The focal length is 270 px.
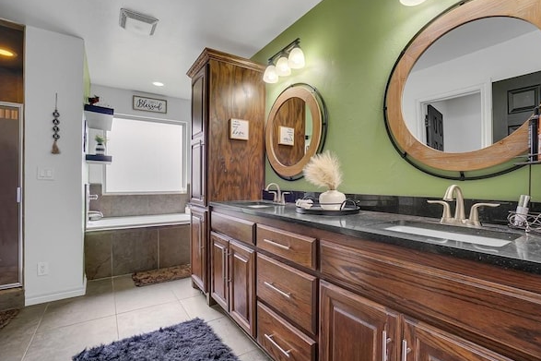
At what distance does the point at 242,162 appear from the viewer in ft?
8.96

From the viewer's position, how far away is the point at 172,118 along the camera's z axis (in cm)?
464

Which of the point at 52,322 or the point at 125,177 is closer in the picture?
the point at 52,322

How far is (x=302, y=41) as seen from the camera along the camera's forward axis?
2.38 metres

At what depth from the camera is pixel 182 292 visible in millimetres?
2840

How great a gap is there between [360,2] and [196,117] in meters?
1.79

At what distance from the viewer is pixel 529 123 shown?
1020 mm

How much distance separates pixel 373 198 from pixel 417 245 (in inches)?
34.9

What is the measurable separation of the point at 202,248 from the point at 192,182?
750 millimetres

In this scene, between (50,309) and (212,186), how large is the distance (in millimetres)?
1809

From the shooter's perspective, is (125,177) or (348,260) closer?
(348,260)

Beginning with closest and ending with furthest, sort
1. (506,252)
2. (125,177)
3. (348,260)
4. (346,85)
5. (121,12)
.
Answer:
(506,252), (348,260), (346,85), (121,12), (125,177)

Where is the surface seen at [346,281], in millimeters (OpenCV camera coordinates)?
(312, 408, 1082)

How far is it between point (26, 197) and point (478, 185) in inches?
138

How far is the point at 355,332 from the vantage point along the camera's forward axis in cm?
104

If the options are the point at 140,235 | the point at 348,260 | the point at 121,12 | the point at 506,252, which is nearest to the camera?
the point at 506,252

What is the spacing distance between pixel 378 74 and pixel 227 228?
1519mm

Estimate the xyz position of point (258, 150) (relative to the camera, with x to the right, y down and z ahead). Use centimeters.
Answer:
(-12, -31, 281)

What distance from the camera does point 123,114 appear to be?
4254 mm

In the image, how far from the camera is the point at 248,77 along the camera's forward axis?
275cm

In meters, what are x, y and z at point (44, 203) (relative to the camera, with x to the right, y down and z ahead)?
(-2.14, 0.22, 2.65)

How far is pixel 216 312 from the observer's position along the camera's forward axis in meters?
2.37

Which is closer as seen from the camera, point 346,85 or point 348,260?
point 348,260
